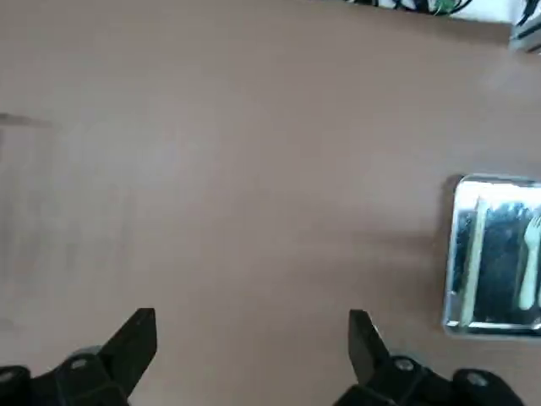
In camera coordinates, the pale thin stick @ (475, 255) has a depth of 0.537 m.
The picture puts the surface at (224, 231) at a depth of 0.524 m.
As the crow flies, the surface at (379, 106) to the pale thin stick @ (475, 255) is 0.291 m.
